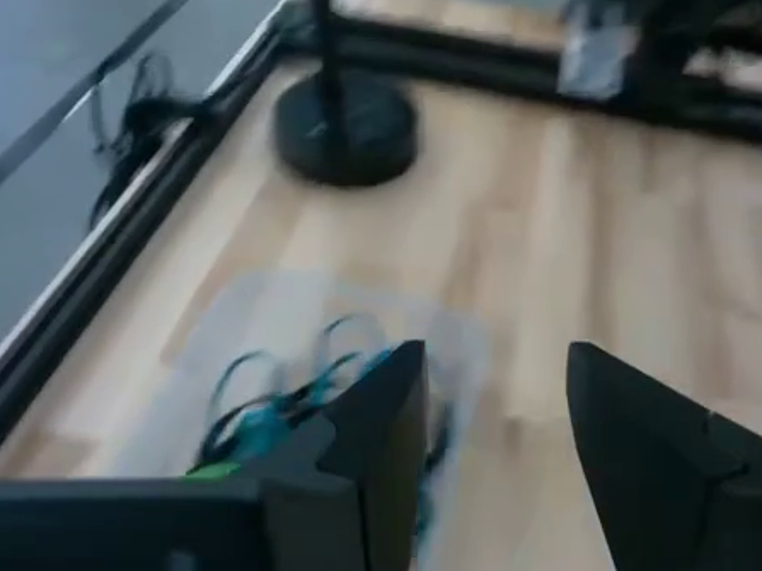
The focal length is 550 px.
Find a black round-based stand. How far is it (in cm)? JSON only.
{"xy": [348, 144], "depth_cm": 44.2}
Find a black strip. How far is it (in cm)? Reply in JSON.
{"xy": [29, 142], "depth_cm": 165.1}
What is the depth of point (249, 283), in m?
0.382
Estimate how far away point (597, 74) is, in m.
0.534
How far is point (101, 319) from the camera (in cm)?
35.6
